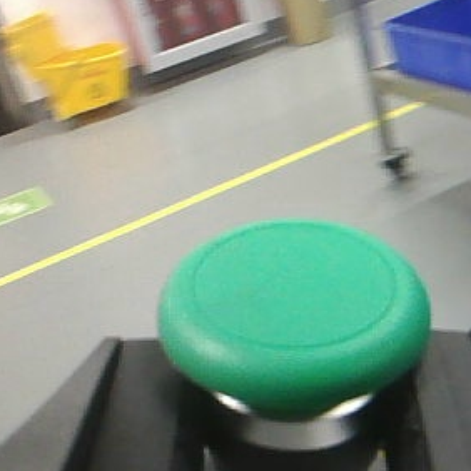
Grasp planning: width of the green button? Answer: The real-world width of the green button is close to 1.3 in.
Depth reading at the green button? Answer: The distance from the camera to the green button comes out to 3.9 in.
